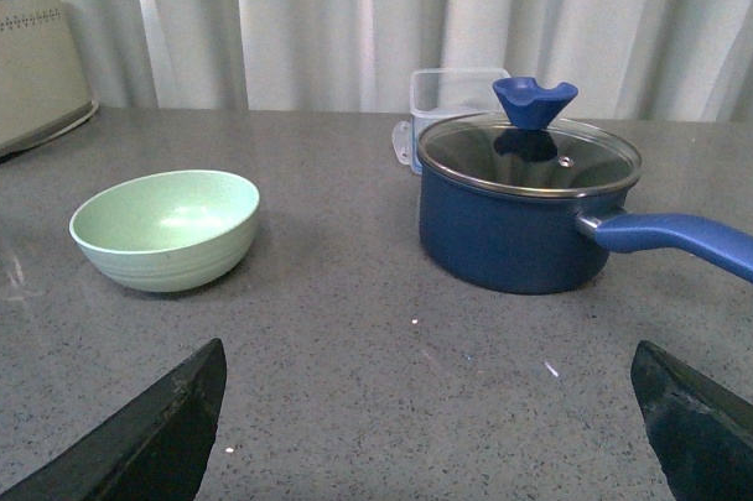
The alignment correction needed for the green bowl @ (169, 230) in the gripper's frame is 193mm to the left and 137mm down.
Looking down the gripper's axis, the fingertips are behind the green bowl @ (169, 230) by 301mm.
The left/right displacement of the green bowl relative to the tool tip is 193mm to the left.
